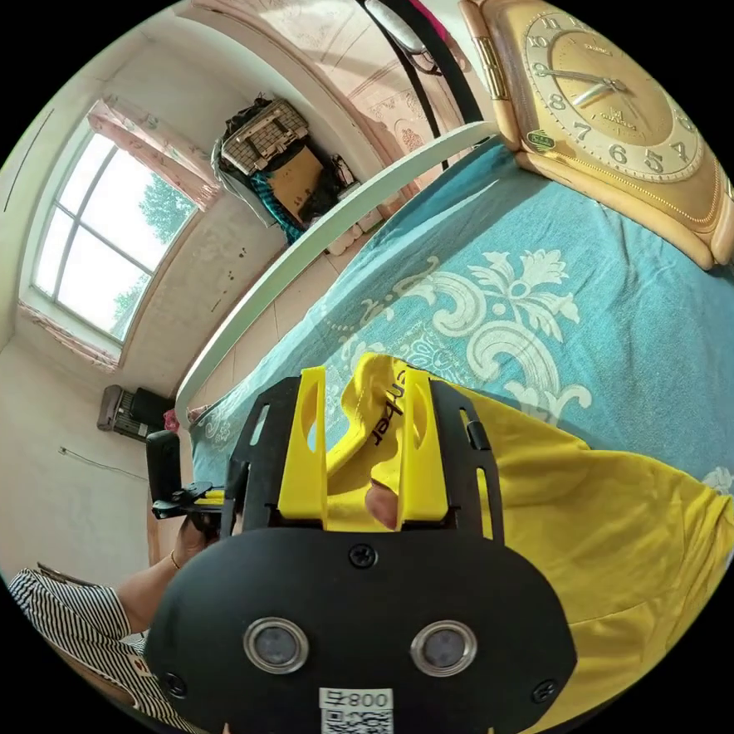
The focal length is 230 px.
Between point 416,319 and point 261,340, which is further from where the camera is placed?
point 261,340

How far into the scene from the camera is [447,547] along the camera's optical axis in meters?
0.04

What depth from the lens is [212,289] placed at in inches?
84.85

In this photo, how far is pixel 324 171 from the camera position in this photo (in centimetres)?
124.8

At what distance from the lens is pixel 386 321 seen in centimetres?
33.0

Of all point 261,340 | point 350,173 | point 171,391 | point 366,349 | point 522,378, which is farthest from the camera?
point 171,391

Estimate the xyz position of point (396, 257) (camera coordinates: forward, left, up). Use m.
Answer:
(0.364, -0.049, 0.181)

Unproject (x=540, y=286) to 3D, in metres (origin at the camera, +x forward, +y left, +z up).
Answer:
(0.227, -0.207, 0.099)

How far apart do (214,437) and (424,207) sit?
2.153 feet

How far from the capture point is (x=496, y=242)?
0.28 metres

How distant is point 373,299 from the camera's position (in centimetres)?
35.9

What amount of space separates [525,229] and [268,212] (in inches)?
68.35

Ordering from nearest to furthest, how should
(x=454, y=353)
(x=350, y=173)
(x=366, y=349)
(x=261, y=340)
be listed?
1. (x=454, y=353)
2. (x=366, y=349)
3. (x=350, y=173)
4. (x=261, y=340)

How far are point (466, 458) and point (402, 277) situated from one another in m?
0.32

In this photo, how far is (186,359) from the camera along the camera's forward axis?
258.8 centimetres

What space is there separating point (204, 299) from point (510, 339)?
2.88 m

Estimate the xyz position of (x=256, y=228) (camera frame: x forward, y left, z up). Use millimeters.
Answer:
(1867, 1042, 1325)

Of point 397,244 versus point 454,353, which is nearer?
point 454,353

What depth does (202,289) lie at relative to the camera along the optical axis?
2.10m

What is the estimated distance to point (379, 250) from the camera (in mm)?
396

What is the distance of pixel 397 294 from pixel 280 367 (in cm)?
24.9

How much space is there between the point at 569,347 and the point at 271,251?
2.51 metres
